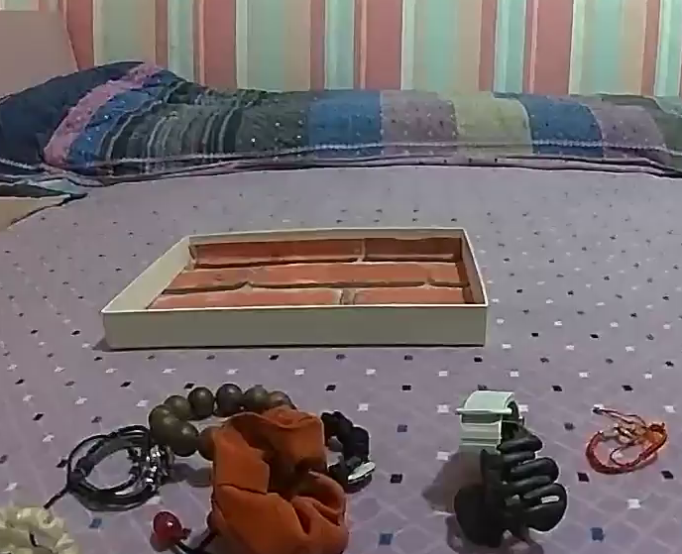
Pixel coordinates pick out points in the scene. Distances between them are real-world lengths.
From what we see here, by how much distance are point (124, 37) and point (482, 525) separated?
211.6 cm

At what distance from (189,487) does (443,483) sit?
0.476 feet

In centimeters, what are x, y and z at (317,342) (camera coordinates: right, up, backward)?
(-1.9, -5.2, -49.5)

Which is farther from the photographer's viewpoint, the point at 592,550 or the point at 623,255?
the point at 623,255

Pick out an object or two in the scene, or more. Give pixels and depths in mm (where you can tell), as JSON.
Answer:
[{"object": "red string", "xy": [626, 441]}, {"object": "white clip", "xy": [483, 416], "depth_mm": 292}]

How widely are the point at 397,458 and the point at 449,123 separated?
1.089m

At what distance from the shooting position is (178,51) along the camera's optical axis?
76.71 inches

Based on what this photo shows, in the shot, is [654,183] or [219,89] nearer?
[654,183]

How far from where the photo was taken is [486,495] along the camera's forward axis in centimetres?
26.2

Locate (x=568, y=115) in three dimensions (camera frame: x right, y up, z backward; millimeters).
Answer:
(502, 388, -1311)

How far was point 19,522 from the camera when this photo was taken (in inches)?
10.51

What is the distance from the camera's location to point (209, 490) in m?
0.326

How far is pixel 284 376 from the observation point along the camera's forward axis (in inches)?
17.65

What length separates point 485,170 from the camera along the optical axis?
123.1 centimetres

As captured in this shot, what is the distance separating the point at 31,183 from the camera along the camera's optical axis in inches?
50.78

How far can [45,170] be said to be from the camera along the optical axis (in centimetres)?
142.8

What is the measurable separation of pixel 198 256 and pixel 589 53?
1577mm

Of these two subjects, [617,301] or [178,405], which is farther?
[617,301]
